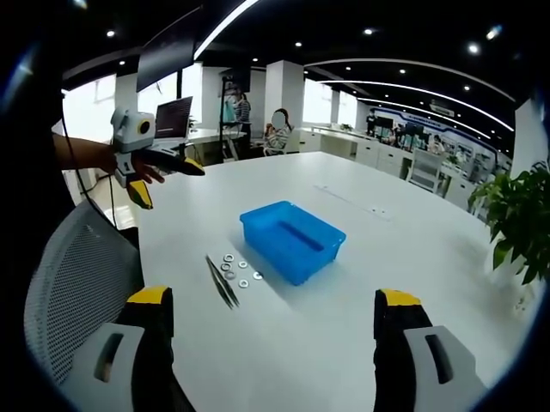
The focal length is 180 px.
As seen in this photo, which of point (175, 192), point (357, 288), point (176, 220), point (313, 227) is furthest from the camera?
point (175, 192)

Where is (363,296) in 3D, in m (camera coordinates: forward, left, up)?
(0.244, -0.139, -0.139)

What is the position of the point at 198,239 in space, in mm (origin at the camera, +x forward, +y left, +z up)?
(349, 163, -62)

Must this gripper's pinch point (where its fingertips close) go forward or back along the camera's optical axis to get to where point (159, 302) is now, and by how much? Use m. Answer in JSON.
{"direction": "back", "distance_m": 0.047}

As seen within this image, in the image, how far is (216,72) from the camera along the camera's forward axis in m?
3.28

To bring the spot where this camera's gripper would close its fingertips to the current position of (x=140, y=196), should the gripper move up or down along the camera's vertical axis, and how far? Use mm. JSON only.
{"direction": "up", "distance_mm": 83}

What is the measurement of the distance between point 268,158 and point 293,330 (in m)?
0.90

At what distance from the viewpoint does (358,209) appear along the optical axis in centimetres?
50.9

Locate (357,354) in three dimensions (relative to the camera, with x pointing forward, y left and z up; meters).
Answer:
(0.158, -0.102, -0.184)

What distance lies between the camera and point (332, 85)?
476.0cm

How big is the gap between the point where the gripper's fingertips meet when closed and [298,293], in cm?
14.6

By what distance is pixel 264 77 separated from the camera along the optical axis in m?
3.90

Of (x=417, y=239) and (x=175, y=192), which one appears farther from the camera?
(x=175, y=192)

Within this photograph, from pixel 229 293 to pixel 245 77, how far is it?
200.4 centimetres

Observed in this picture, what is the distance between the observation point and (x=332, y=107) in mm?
5125

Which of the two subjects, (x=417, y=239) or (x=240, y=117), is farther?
(x=240, y=117)

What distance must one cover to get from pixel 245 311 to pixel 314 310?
98 millimetres

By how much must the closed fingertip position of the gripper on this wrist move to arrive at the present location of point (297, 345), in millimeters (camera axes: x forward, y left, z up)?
(53, -22, -106)

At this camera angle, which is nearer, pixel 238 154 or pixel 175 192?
pixel 175 192

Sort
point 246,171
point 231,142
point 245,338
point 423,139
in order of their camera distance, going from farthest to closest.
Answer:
point 423,139 > point 231,142 > point 246,171 > point 245,338

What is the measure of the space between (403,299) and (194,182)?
0.69 m

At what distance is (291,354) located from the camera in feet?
0.55

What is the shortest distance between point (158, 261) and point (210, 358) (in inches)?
8.19

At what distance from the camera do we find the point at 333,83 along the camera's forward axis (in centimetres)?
471.0

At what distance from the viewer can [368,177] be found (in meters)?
0.82

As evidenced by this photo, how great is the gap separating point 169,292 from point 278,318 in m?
0.17

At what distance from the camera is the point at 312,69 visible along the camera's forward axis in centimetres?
374.5
